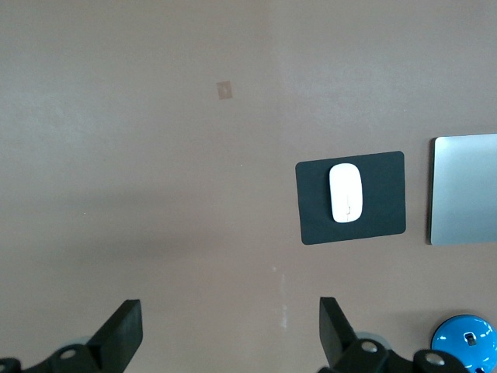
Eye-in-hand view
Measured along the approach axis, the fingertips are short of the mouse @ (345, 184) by 0.396 meters.
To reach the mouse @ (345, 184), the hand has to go right.
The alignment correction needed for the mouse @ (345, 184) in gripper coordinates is 0.185 meters right and 0.038 meters up.
